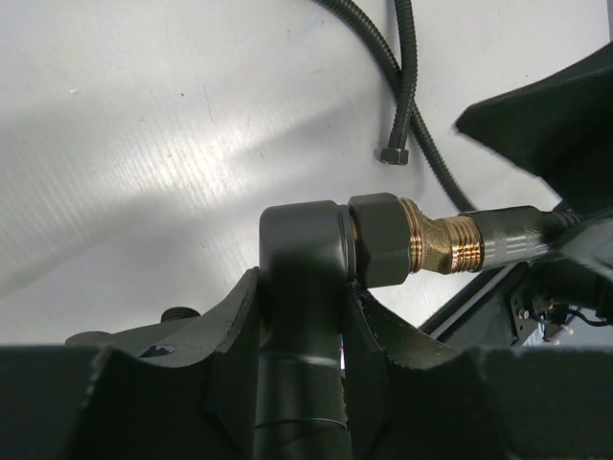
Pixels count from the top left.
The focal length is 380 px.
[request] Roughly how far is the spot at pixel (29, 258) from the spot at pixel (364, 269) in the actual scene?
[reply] approx. 7.9 inches
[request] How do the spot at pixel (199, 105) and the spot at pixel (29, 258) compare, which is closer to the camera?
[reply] the spot at pixel (29, 258)
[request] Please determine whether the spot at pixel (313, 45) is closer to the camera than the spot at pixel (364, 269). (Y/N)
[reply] N
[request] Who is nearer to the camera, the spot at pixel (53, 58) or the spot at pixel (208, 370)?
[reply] the spot at pixel (208, 370)
